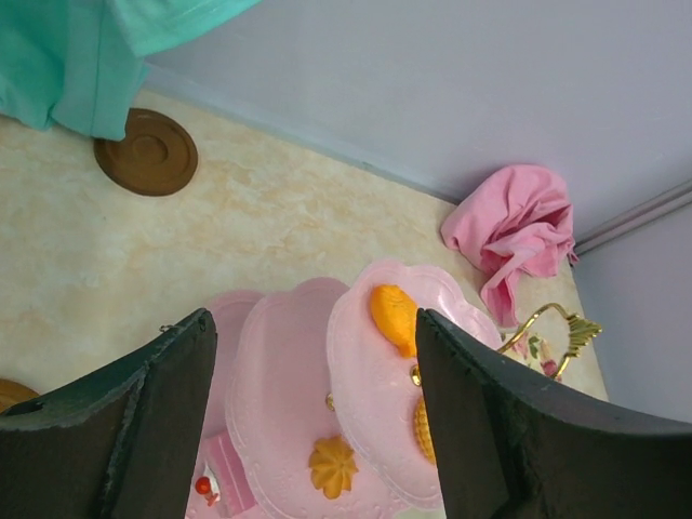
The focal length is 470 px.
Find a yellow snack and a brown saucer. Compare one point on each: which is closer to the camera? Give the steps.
Yellow snack: pixel (394, 308), depth ~ 29.1 cm
Brown saucer: pixel (149, 161), depth ~ 50.8 cm
Comparison: 29.1 < 50.8
Answer: yellow snack
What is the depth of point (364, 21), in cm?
52.5
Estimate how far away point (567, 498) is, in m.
0.061
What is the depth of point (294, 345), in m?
0.377
